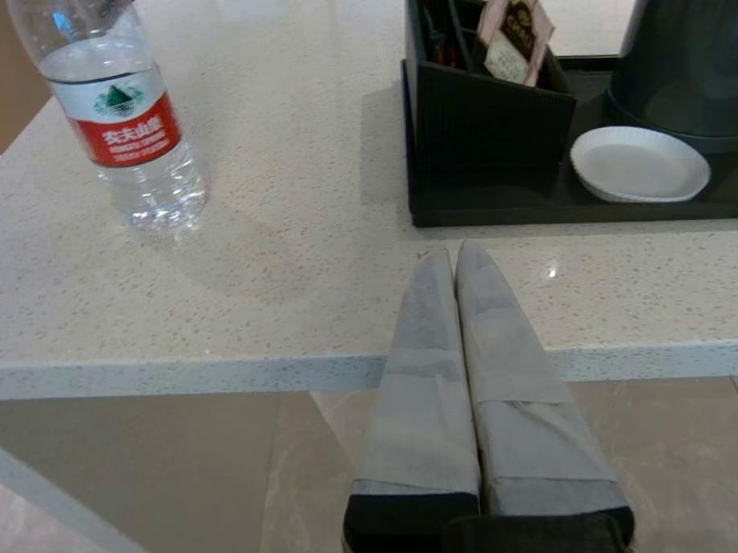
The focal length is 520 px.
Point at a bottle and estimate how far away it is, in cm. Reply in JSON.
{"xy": [82, 37], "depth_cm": 27.2}
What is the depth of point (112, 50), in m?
0.283
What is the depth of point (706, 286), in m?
0.335
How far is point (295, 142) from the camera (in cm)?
45.3
